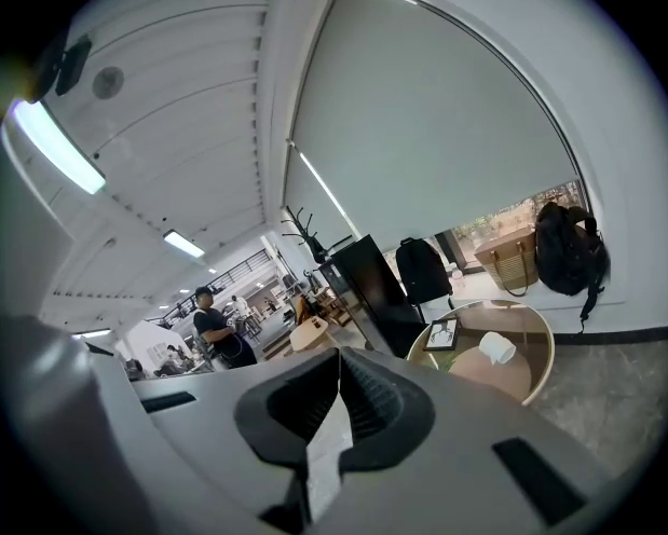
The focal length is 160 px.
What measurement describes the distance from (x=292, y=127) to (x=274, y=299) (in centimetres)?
468.3

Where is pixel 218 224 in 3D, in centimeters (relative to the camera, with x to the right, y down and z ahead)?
(-244.4, -90.1, 299.5)

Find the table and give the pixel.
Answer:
(544, 335)

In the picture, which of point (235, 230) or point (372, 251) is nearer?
point (372, 251)

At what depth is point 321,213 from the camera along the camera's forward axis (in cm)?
224.6

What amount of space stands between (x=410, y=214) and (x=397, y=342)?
41.06 inches

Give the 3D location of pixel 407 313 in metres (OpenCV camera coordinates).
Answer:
(0.646, 0.405, 1.334)

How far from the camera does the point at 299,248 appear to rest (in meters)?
3.563

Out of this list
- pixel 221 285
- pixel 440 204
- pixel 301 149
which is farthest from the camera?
pixel 221 285

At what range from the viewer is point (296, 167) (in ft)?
6.839

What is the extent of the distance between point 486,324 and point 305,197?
8.241 feet

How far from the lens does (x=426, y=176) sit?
877 mm

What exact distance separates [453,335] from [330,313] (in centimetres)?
275.0

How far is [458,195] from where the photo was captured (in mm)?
783

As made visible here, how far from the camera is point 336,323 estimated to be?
3054 mm

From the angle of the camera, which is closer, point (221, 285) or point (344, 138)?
point (344, 138)

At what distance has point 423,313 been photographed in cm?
128.4

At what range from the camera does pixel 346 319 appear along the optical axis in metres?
2.817
